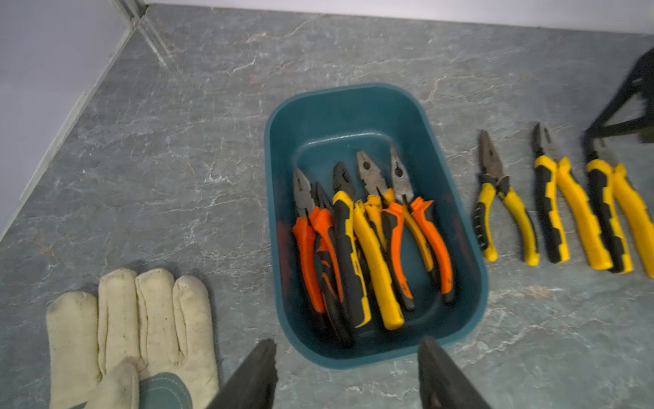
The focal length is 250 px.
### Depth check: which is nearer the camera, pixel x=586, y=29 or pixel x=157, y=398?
Pixel x=157, y=398 is nearer.

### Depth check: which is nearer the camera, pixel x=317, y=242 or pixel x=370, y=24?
Pixel x=317, y=242 is nearer.

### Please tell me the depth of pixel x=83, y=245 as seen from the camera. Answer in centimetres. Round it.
It's roughly 29 cm from the lens.

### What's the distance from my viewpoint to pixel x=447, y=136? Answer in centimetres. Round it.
The camera is 33 cm from pixel x=447, y=136.

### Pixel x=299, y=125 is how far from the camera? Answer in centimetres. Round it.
Somewhere near 30 cm.

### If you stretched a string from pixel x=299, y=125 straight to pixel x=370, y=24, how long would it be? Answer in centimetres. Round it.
Close to 26 cm.

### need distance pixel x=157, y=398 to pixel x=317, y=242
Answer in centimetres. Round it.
I'd say 18 cm.

